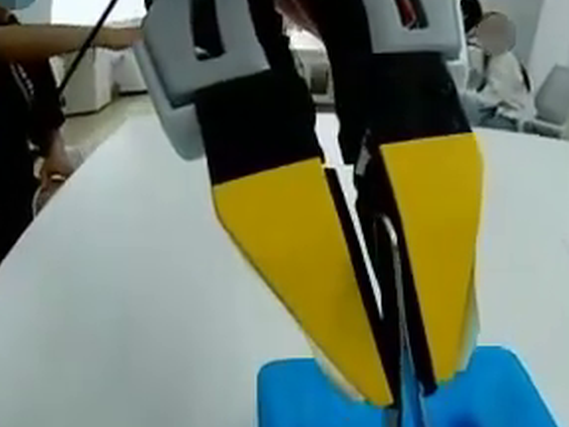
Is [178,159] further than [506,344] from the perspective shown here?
Yes

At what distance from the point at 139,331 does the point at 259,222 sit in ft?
0.743

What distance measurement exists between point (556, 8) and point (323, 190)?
4611 mm

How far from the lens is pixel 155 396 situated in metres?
0.217

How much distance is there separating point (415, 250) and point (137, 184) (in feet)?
1.487

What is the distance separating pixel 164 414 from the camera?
20.7 cm

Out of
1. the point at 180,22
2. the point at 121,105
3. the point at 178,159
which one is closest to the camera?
the point at 180,22

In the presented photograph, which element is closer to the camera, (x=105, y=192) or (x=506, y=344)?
(x=506, y=344)

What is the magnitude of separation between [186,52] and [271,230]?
1.80 inches

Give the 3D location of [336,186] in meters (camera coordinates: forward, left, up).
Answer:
(0.076, -0.009, 0.005)

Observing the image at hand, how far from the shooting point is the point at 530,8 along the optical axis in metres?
3.689

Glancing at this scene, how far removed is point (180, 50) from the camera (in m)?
0.087

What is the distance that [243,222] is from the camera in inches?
2.92

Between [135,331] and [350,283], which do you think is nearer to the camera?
[350,283]

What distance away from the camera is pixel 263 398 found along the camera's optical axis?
0.162m

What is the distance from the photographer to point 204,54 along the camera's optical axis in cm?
8.9

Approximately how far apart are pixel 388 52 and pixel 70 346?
0.265 m

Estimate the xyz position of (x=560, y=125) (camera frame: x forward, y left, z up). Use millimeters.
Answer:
(1804, -1386, 511)

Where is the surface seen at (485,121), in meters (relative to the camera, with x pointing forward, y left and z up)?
(1.973, -1.013, 0.509)

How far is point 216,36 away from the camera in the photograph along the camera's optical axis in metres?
0.089

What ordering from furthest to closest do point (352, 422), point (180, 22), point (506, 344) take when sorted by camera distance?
point (506, 344) > point (352, 422) > point (180, 22)

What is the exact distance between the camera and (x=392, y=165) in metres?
0.077

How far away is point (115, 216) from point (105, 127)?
3.394 metres
